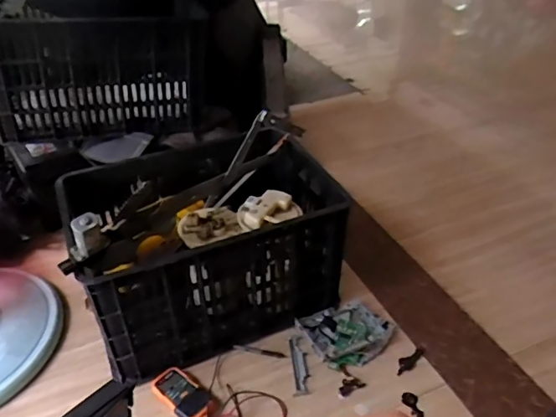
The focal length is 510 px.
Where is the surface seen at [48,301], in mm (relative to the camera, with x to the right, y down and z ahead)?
(-484, 195, 1067)

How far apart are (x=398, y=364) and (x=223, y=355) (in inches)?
13.79

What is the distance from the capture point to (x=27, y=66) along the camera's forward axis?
3.416 feet

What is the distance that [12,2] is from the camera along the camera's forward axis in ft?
2.11

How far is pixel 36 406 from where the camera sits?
92.8 centimetres

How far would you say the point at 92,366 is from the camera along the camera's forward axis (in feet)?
3.20

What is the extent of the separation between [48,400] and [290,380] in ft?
1.48

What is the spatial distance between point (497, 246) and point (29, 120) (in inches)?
49.31

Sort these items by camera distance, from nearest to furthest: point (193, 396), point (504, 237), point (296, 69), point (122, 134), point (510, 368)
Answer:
point (193, 396)
point (510, 368)
point (122, 134)
point (504, 237)
point (296, 69)

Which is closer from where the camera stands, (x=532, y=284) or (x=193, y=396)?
(x=193, y=396)

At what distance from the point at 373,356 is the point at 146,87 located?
765 mm

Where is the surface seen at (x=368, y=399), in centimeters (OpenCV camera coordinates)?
(16.7, 35.6, 94.4)

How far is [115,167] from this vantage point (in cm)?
102.0

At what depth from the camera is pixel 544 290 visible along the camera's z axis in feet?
4.21

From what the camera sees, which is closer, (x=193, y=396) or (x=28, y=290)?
(x=193, y=396)

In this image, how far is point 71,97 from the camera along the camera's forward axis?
3.658ft

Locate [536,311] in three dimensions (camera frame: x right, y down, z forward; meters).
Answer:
(0.621, 0.247, 1.220)

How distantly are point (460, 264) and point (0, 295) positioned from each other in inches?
42.97

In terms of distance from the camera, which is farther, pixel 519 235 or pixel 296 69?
pixel 296 69

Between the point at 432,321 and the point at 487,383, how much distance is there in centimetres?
16.8

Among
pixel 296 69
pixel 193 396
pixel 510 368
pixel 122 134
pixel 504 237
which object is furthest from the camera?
pixel 296 69

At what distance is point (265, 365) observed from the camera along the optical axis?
994 mm

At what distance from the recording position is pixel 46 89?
1084 mm
